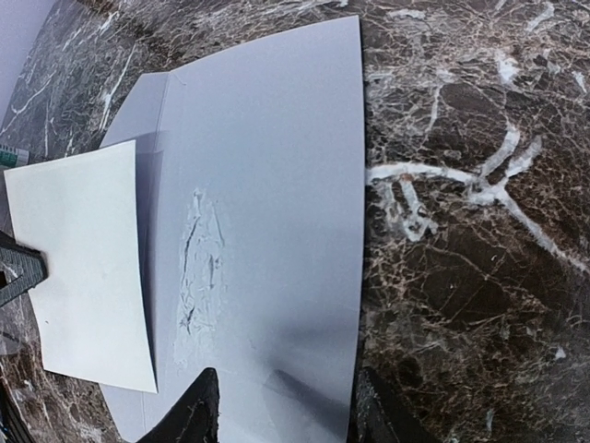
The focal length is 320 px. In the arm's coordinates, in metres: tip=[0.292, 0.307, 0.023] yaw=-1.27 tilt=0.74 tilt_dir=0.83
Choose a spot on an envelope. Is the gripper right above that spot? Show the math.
Envelope: at (249, 134)
Going straight down, the gripper lands at: (301, 373)
Offset right in the image ≈ -0.023 m
Offset up in the image ≈ 0.094 m
Image right, in the arm's axes = (cos(yaw), sin(yaw)) = (cos(-1.27), sin(-1.27)) = (0.296, -0.955)
Image up, in the arm's axes = (-sin(yaw), cos(yaw)) = (0.955, 0.296)
Move = offset right · image right + offset up · image up = -0.023 · (0.296, -0.955) + 0.094 · (0.955, 0.296) = (0.083, 0.050) m
New position = tip + move = (0.292, 0.307) + (0.083, 0.050) = (0.375, 0.357) m
Distance to move = √(0.083² + 0.050²) = 0.097 m
Lined up (within 0.02 m)? 0.097 ≥ 0.02, so no
